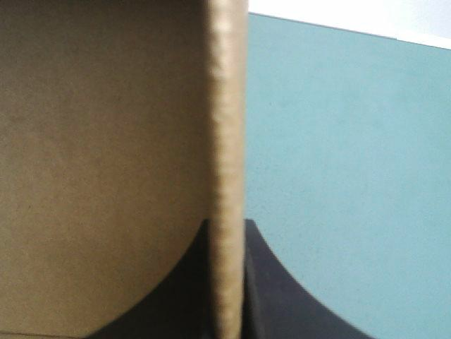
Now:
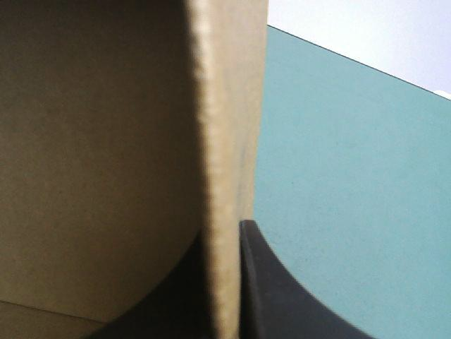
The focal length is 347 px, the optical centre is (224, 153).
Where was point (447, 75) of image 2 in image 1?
[367, 12]
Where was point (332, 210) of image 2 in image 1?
[259, 167]
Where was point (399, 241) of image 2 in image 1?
[329, 183]
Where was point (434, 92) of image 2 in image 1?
[354, 31]
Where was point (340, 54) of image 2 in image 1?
[252, 15]
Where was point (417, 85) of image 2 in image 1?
[335, 29]
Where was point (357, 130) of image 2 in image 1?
[277, 85]
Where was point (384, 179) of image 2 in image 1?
[309, 127]
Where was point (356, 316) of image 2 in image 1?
[293, 260]
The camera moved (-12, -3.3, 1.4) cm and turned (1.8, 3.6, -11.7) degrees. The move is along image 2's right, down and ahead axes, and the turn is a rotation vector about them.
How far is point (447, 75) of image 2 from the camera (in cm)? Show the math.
Same point in image 1: (367, 12)
Lens distortion: small
Corrected for the turn = (367, 12) rotated by (-1.8, -3.6, 11.7) degrees = (364, 56)
Parallax in x = 364 - 447 = -83 px
Pixels from centre = 364 - 224 = 140 px
Depth = (focal length × move right - pixels from centre × move ahead) / parallax = (347 × (-12) - 140 × 1.4) / (-83) = (-4164 - 196) / (-83) = -4360 / (-83) = 52.5 cm
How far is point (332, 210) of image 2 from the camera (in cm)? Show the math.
Same point in image 1: (259, 167)
Lens distortion: small
Corrected for the turn = (259, 167) rotated by (-1.8, -3.6, 11.7) degrees = (233, 182)
Parallax in x = 233 - 332 = -99 px
Pixels from centre = 233 - 224 = 9 px
Depth = (focal length × move right - pixels from centre × move ahead) / parallax = (347 × (-12) - 9 × 1.4) / (-99) = (-4164 - 12.6) / (-99) = -4176.6 / (-99) = 42.2 cm
